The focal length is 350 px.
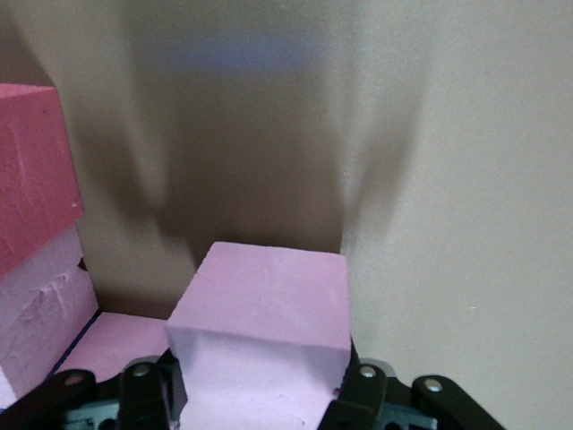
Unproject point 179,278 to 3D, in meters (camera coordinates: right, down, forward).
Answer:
(-0.058, 0.031, 0.184)

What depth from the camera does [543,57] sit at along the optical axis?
0.421 feet

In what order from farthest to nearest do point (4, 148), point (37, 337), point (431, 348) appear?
point (431, 348)
point (37, 337)
point (4, 148)

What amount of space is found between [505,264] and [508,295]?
2.0 cm

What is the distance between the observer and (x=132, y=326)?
0.19 m

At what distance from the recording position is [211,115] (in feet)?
0.47

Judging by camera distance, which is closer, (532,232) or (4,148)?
(4,148)

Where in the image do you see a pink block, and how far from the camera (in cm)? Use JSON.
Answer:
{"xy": [260, 313], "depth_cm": 12.2}

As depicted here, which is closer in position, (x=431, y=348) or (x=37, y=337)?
(x=37, y=337)

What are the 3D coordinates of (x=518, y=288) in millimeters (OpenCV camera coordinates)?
(117, 35, 176)

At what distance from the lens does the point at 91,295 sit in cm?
18.9

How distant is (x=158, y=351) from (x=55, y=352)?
0.05 m

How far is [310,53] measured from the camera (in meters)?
0.13

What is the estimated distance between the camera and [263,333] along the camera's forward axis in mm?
114

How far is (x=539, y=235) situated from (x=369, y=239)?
0.260 ft

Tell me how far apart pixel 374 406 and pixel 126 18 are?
0.510 ft

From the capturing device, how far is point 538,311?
0.597 feet

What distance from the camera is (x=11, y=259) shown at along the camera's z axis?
127mm
